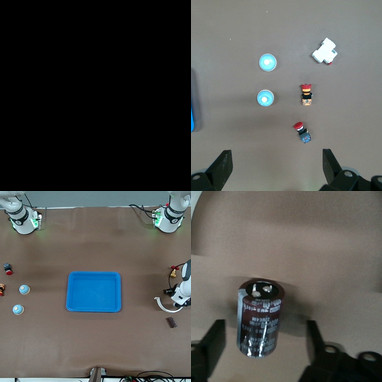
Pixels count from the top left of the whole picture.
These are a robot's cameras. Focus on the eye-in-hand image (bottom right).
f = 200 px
Could you estimate how far the capacitor located at (259, 317) is from the camera in mm? Spell it out.
one hundred twenty-two millimetres
How wide is the capacitor located at (259, 317), so I know how far to open the claw in mm? Spell it out.
twenty-seven millimetres
The length of the capacitor located at (259, 317) is what in mm? Spell it out.
fifty-three millimetres
